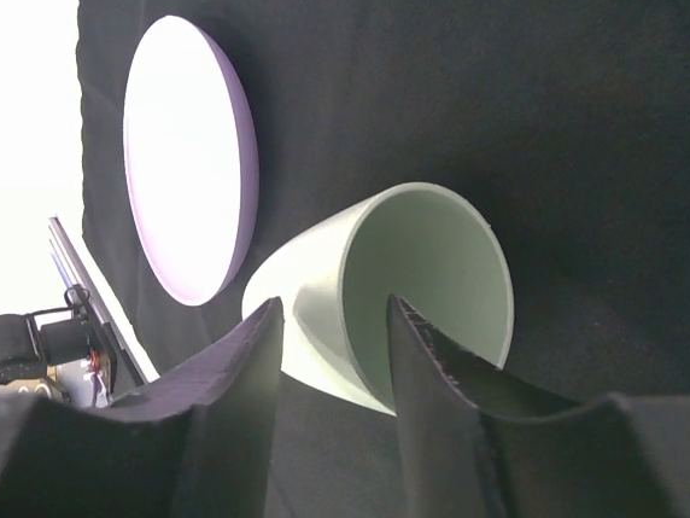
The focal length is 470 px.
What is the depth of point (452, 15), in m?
0.176
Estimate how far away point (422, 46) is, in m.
0.189
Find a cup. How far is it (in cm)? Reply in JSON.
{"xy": [413, 242], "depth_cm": 19.1}
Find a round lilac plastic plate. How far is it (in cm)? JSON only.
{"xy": [187, 129], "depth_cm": 35.3}
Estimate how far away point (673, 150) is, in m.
0.130
